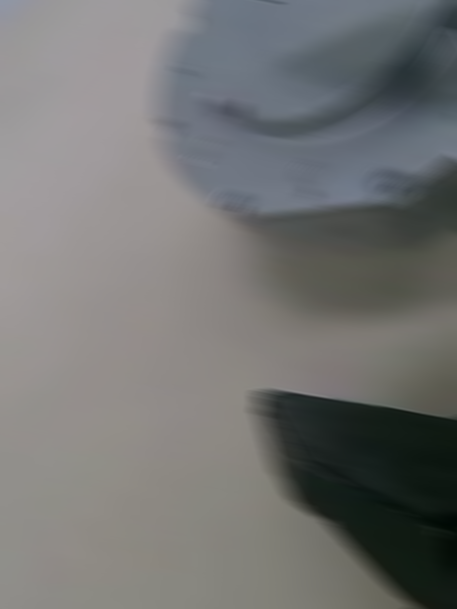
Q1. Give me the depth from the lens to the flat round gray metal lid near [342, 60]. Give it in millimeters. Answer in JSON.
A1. {"answer_mm": 108}

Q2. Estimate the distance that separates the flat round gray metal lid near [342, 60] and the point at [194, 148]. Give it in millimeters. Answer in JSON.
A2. {"answer_mm": 39}

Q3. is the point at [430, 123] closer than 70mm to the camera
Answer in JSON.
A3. {"answer": false}

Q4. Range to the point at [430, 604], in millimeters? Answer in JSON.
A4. {"answer_mm": 63}

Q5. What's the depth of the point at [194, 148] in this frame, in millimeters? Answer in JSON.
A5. {"answer_mm": 132}

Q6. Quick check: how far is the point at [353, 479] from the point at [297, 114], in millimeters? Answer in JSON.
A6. {"answer_mm": 69}

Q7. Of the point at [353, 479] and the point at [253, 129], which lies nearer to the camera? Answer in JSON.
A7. {"answer": "point at [353, 479]"}

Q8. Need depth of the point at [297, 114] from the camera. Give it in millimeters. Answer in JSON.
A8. {"answer_mm": 112}

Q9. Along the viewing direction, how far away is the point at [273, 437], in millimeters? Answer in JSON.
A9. {"answer_mm": 96}

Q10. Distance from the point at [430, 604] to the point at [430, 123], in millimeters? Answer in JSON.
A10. {"answer_mm": 72}

